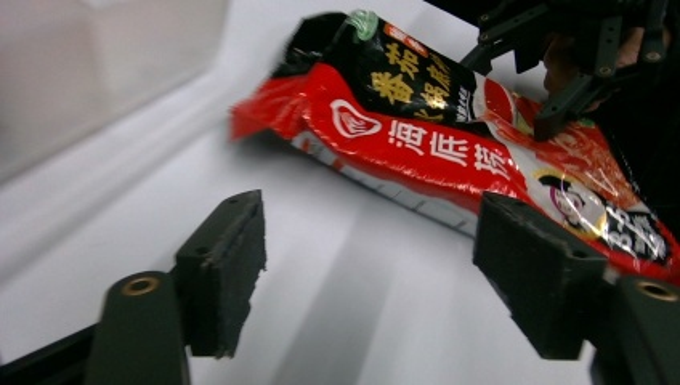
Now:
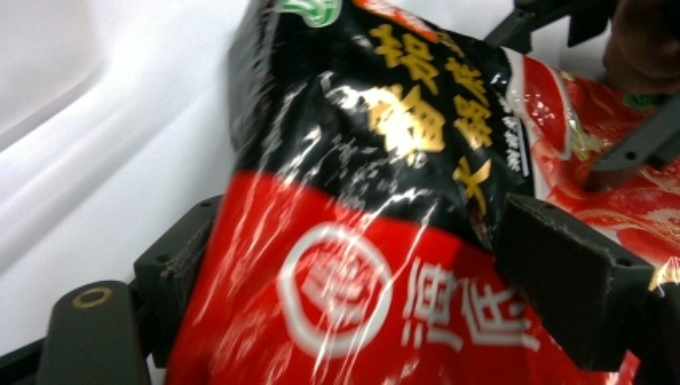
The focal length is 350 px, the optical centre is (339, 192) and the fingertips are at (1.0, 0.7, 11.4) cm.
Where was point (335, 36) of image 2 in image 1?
[369, 45]
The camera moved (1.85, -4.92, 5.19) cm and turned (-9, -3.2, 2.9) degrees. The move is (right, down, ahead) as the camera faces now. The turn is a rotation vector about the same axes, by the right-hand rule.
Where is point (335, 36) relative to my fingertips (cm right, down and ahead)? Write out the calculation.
Match in image 1: (369, 45)
Lens distortion: small
Without the rotation = (369, 45) rotated by (9, 3.2, -2.9) degrees = (383, -28)
Disparity in y = -28 - 36 = -64 px
Pixels from centre = -28 - 192 = -220 px
Depth = (focal length * move down - pixels from centre * move ahead) / disparity = (350 * (-4.92) - (-220) * 5.19) / (-64) = (-1722 - (-1141.8)) / (-64) = -580.2 / (-64) = 9.1 cm
Right of the camera = (x - centre x) * depth / focal length = (335 - 339) * 9.1 / 350 = -0.1 cm
Down from the camera = (y - centre y) * depth / focal length = (36 - 192) * 9.1 / 350 = -4.1 cm
Offset = (right, down, depth) - fingertips = (-0.1, -4.1, 9.1) - (1.0, 0.7, 11.4) = (-1.1, -4.8, -2.3) cm
Would the fingertips close on that exact spot? no
